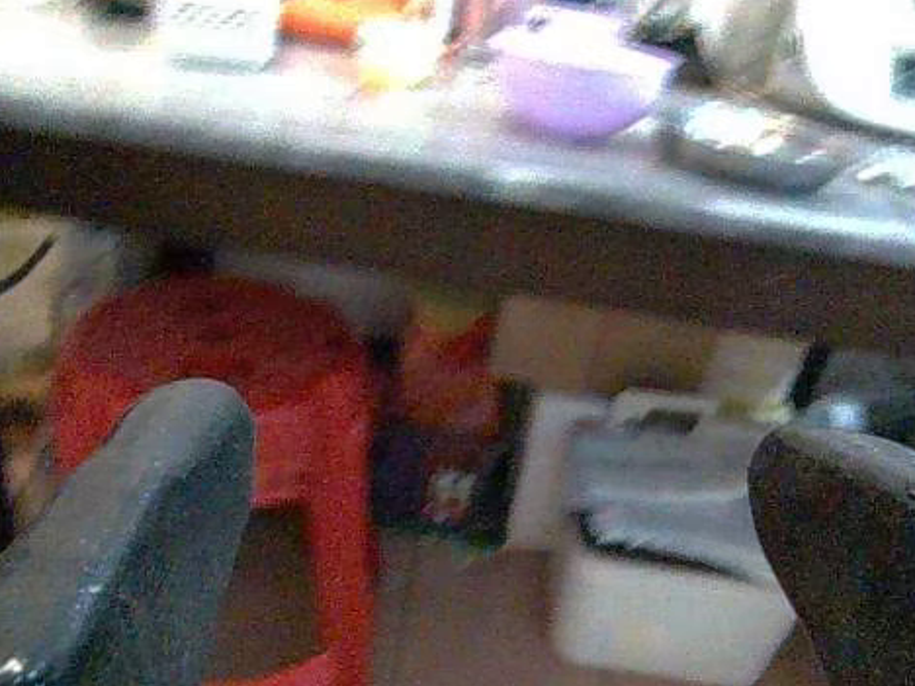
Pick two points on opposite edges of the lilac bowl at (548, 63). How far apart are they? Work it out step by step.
Real size ≈ 13.1 cm
Endpoints: (496, 37), (646, 113)
Apparent size = sqrt((646 - 496)^2 + (113 - 37)^2) = 168 px
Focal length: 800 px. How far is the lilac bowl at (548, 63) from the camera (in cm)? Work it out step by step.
Distance from the camera = focal length * real size / apparent size = 800 * 13.1 / 168 = 62.4 cm
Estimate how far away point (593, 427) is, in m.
1.114
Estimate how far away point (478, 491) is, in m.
1.231
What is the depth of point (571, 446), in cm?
107.6
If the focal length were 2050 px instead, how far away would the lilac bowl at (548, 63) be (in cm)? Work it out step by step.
Distance from the camera = focal length * real size / apparent size = 2050 * 13.1 / 168 = 159.9 cm
